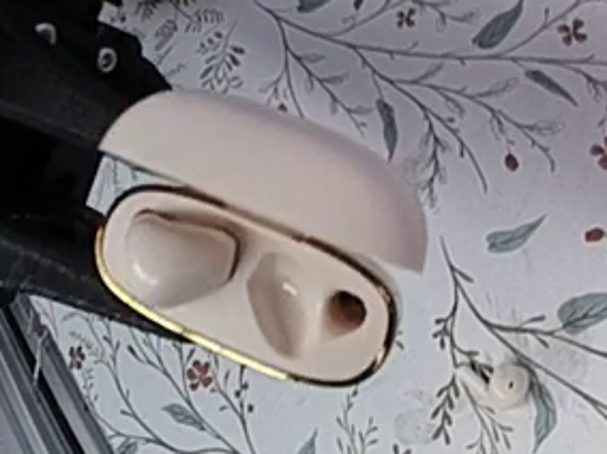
Q1. Distance to the spot at (219, 82) exceeds distance to the spot at (65, 95) by how much?
A1. approximately 278 millimetres

Q2. Please report the distance between the lens and the spot at (89, 279).
A2. approximately 133 millimetres

Q3. Please give distance of the spot at (65, 95) from the spot at (359, 283).
A3. approximately 67 millimetres

